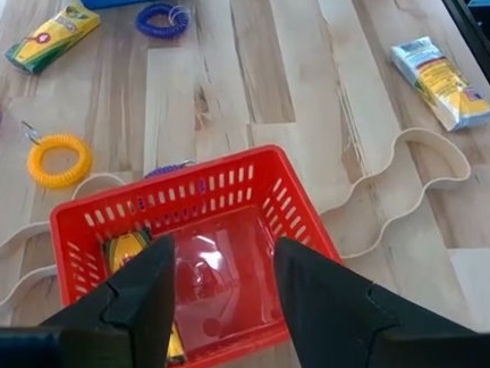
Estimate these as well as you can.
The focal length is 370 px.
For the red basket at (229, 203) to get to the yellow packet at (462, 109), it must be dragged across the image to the right.
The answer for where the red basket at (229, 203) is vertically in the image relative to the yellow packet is down.
